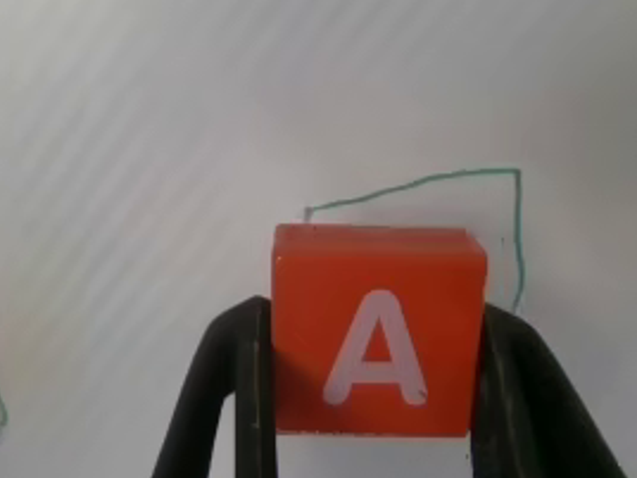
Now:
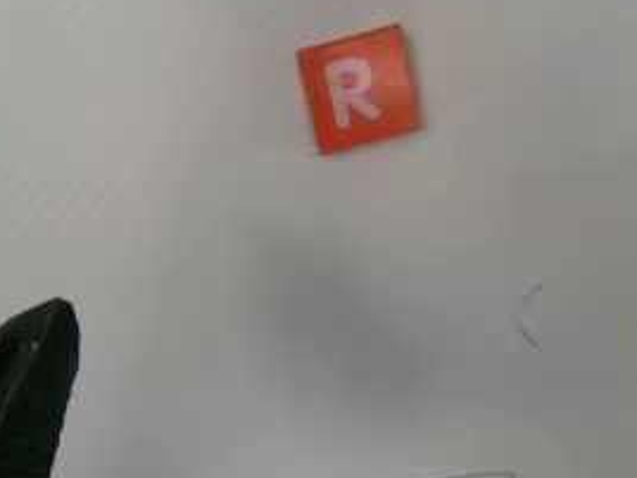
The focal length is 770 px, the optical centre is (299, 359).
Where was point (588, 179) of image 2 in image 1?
out of view
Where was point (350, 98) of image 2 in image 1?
out of view
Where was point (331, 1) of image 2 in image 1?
out of view
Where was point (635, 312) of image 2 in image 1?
out of view
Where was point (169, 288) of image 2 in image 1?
out of view
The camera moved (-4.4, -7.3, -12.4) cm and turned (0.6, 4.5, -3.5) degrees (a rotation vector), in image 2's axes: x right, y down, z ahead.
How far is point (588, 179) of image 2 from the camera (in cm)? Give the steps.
Same point in image 1: out of view, so can't triangulate
Estimated depth: about 23.9 cm
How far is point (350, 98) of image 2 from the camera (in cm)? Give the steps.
Same point in image 1: out of view, so can't triangulate
Estimated depth: about 21.4 cm
